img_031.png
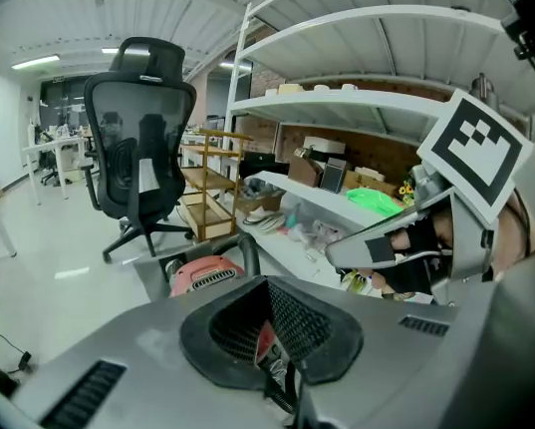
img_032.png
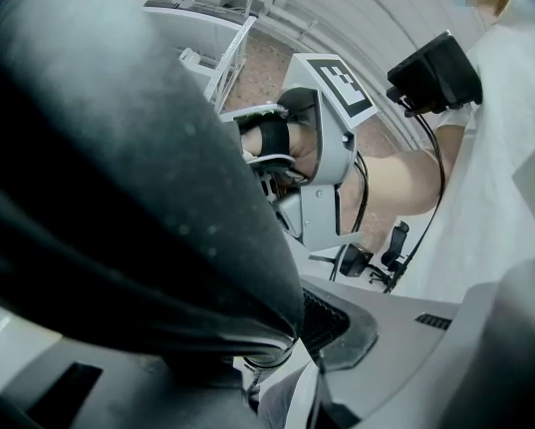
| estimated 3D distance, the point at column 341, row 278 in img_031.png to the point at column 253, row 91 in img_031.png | 2.156 m |
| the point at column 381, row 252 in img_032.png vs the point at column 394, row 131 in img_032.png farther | the point at column 381, row 252 in img_032.png |
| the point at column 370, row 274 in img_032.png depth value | 2.501 m |
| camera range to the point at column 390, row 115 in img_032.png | 1.866 m |
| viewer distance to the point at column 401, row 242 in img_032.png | 2.199 m |
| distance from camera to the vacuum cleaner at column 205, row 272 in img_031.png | 0.343 m |
